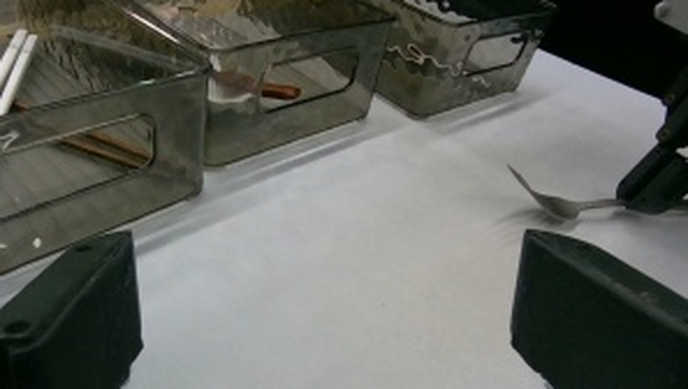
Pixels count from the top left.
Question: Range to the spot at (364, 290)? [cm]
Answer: Estimated at 25.1 centimeters.

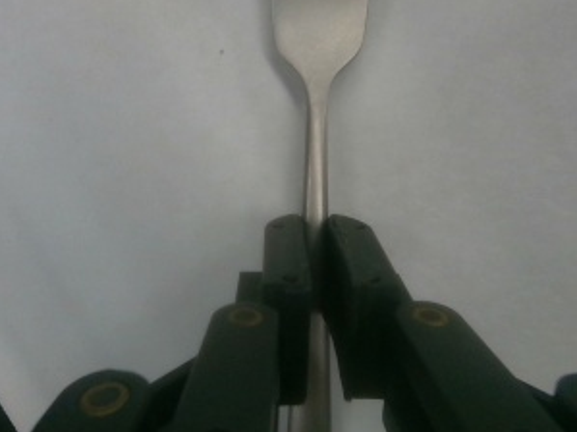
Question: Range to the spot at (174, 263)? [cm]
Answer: Estimated at 11.7 centimeters.

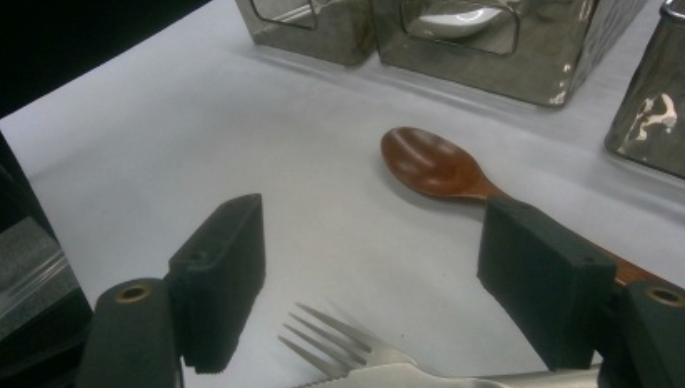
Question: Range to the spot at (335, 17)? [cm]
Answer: Estimated at 28.3 centimeters.

